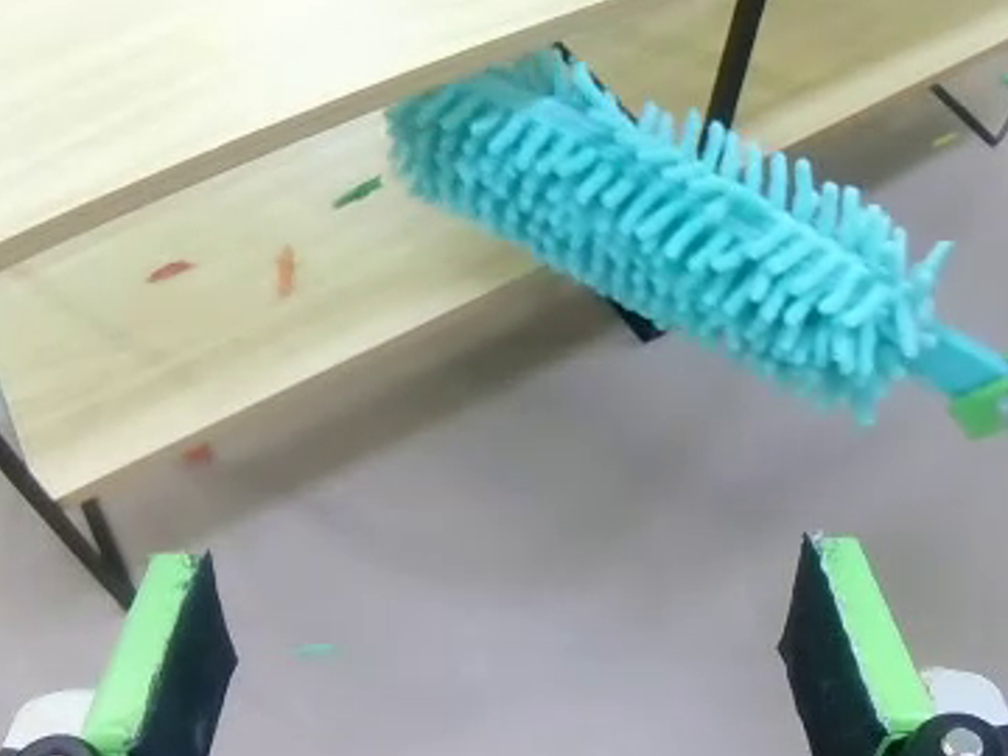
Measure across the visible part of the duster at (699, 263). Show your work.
Actual size ≈ 9.3 cm
Edges: (670, 328), (753, 145)
Size in the image = √((753 − 670)² + (328 − 145)²) = 201 px
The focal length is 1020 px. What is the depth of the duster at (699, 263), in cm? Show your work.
Distance from the camera = focal length × actual size ÷ size in the image = 1020 × 9.3 ÷ 201 = 47.2 cm
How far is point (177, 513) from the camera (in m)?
0.642
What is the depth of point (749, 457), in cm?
67.7
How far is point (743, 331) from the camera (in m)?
0.435
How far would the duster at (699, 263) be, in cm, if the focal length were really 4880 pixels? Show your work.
Distance from the camera = focal length × actual size ÷ size in the image = 4880 × 9.3 ÷ 201 = 225.8 cm
